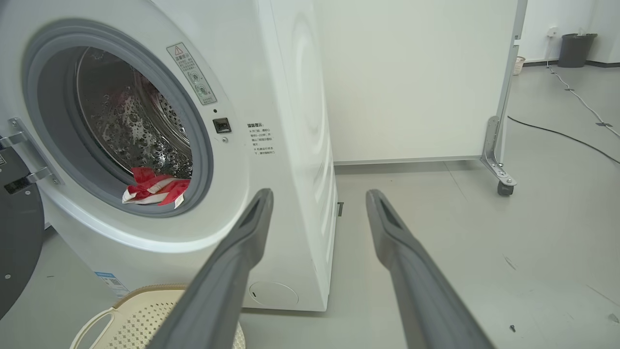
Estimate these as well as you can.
(1) For this image, determine the depth of pixel <382, 235>. Use cm. Just the number.
Solution: 8.9
(2) For this image, determine the depth of pixel <173, 264>. Use cm. Just the number.
Solution: 53.8
(3) For this image, determine the depth of pixel <331, 87>. Use cm. Just the number.
Solution: 91.0
(4) For this image, determine the depth of pixel <557, 14>. Use cm. Just the number.
Solution: 215.6
